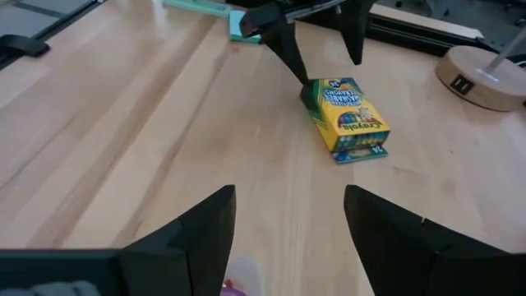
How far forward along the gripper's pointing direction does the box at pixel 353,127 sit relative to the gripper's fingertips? 187 millimetres
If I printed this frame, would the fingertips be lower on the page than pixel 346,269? no
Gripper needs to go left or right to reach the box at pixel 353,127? right
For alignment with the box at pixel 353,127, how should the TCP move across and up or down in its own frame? right 87 millimetres; down 24 millimetres
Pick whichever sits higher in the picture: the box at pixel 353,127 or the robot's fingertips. the box at pixel 353,127
